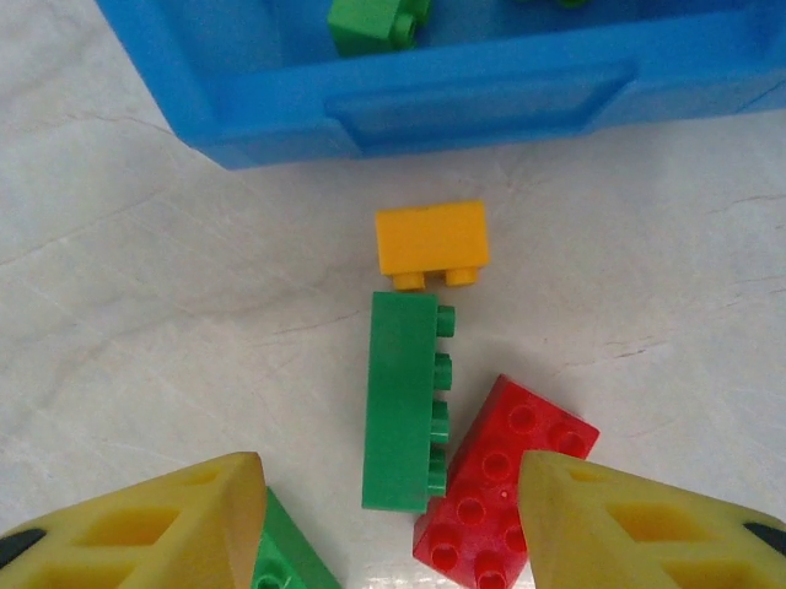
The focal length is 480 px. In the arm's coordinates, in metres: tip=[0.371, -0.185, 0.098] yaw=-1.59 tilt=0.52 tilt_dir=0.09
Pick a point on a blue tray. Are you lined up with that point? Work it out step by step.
Blue tray: at (247, 76)
Spot straight below the gripper: (398, 427)
Error right in the picture: about -0.036 m
Error up in the picture: about 0.090 m
Picture right, in the arm's axes = (cos(yaw), sin(yaw)) = (cos(-1.59), sin(-1.59)) = (-0.019, -1.000)
Picture up, in the arm's axes = (-sin(yaw), cos(yaw)) = (1.000, -0.019)
Move = error right * picture right + error up * picture up = -0.036 * (-0.019, -1.000) + 0.090 * (1.000, -0.019) = (0.091, 0.034) m
Target = tip + move = (0.371, -0.185) + (0.091, 0.034) = (0.462, -0.151) m
Length of the move = sqrt(0.091^2 + 0.034^2) = 0.097 m
Lined up (within 0.02 m)? 0.097 >= 0.02, so no
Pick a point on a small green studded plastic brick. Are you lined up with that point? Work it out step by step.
Small green studded plastic brick: at (366, 27)
Spot straight below the gripper: (398, 427)
Error right in the picture: about -0.008 m
Error up in the picture: about 0.116 m
Picture right, in the arm's axes = (cos(yaw), sin(yaw)) = (cos(-1.59), sin(-1.59)) = (-0.019, -1.000)
Picture up, in the arm's axes = (-sin(yaw), cos(yaw)) = (1.000, -0.019)
Move = error right * picture right + error up * picture up = -0.008 * (-0.019, -1.000) + 0.116 * (1.000, -0.019) = (0.116, 0.006) m
Target = tip + move = (0.371, -0.185) + (0.116, 0.006) = (0.487, -0.179) m
Length of the move = sqrt(0.116^2 + 0.006^2) = 0.116 m
Lined up (within 0.02 m)? 0.116 >= 0.02, so no
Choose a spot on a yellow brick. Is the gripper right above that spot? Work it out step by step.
Yellow brick: at (437, 238)
Spot straight below the gripper: (398, 427)
Error right in the picture: about 0.011 m
Error up in the picture: about 0.055 m
Picture right, in the arm's axes = (cos(yaw), sin(yaw)) = (cos(-1.59), sin(-1.59)) = (-0.019, -1.000)
Picture up, in the arm's axes = (-sin(yaw), cos(yaw)) = (1.000, -0.019)
Move = error right * picture right + error up * picture up = 0.011 * (-0.019, -1.000) + 0.055 * (1.000, -0.019) = (0.055, -0.012) m
Target = tip + move = (0.371, -0.185) + (0.055, -0.012) = (0.426, -0.197) m
Length of the move = sqrt(0.055^2 + (-0.012)^2) = 0.056 m
Lined up (within 0.02 m)? 0.056 >= 0.02, so no
